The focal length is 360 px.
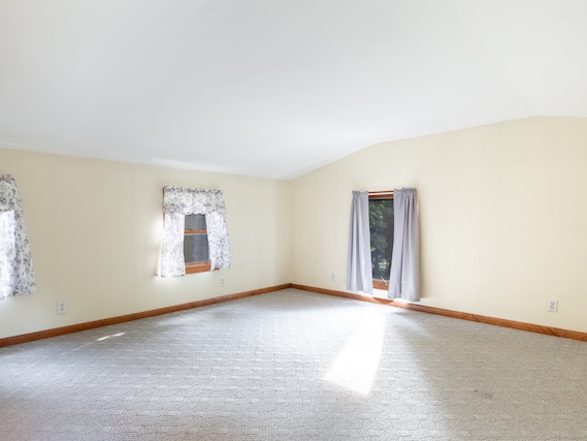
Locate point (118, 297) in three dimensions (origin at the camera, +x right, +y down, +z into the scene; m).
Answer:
(-2.11, 0.93, 4.27)

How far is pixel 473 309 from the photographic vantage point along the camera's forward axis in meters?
4.57

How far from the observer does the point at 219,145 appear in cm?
420

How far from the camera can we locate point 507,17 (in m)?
2.10

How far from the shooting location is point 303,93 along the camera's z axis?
10.4 ft

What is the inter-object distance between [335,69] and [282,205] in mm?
3774

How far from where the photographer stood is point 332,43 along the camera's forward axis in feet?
7.96

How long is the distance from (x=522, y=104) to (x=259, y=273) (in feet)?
13.9

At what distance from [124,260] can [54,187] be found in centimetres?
113

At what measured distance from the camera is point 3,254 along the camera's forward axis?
3.34m

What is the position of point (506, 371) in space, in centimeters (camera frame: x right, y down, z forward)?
(178, 127, 309)

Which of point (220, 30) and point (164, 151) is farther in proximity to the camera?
point (164, 151)

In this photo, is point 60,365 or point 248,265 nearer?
point 60,365

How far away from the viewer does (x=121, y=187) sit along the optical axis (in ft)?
14.1

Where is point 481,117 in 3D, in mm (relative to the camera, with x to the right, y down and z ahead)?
(2104, -1158, 4124)

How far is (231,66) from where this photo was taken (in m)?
2.61

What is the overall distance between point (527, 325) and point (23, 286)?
5.36 meters

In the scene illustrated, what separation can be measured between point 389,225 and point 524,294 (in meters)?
1.86

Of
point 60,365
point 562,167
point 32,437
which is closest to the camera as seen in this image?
point 32,437

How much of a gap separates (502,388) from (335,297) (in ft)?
10.4

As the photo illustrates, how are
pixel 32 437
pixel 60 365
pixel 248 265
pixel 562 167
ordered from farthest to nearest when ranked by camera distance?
pixel 248 265 > pixel 562 167 > pixel 60 365 > pixel 32 437

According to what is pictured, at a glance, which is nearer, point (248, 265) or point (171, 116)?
point (171, 116)

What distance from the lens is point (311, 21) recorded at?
2.18m
